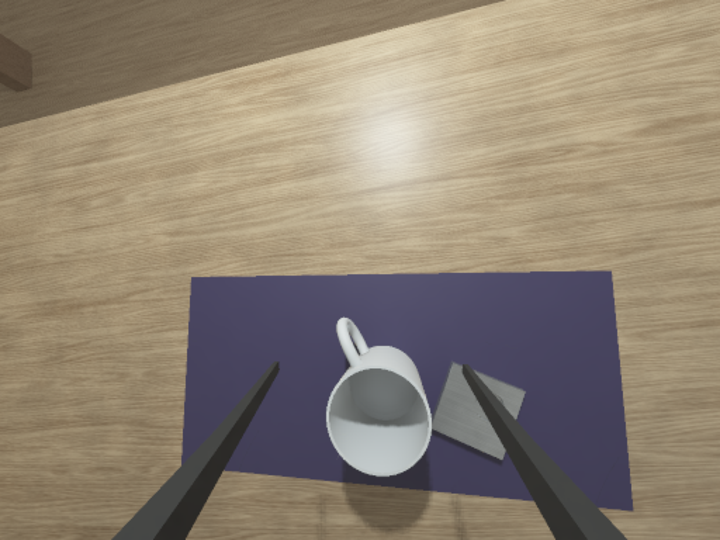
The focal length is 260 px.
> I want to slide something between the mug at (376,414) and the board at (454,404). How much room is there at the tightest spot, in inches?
0.8 inches
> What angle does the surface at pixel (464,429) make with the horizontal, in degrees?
0 deg
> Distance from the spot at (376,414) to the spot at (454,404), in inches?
3.3 inches
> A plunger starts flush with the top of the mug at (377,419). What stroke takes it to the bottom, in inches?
3.2 inches
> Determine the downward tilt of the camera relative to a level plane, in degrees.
80 deg
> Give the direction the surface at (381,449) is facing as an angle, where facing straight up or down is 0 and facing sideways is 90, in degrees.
89 deg
